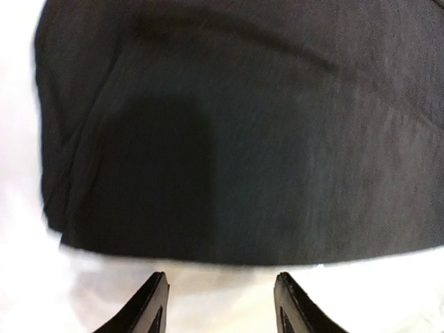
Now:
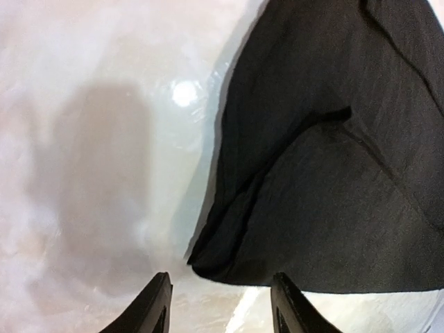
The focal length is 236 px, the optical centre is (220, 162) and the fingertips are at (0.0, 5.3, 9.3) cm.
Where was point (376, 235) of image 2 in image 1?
[355, 171]
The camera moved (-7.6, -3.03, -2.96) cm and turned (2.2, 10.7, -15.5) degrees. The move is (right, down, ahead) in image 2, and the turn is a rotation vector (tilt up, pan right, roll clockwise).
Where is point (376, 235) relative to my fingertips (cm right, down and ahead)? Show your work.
Same point in image 1: (355, 171)
Lens distortion: too large to triangulate
Estimated depth ≈ 14.3 cm
Right of the camera ≈ 11.5 cm
Down from the camera ≈ 5.4 cm
Offset = (right, down, depth) − fingertips = (11.5, 5.4, 14.3) − (0.0, 5.3, 9.3) = (11.5, 0.1, 5.0) cm
Between the fingers? no
